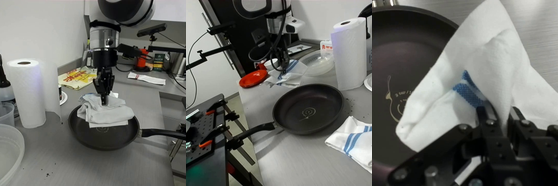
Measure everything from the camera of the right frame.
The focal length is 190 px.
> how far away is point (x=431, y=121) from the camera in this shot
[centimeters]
Somewhere near 16.6 cm.
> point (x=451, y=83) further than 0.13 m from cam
Yes.
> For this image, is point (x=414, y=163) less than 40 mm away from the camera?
No.
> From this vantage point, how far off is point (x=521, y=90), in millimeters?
The depth is 167 mm.
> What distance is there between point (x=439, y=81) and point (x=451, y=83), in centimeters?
1.1 cm or so.
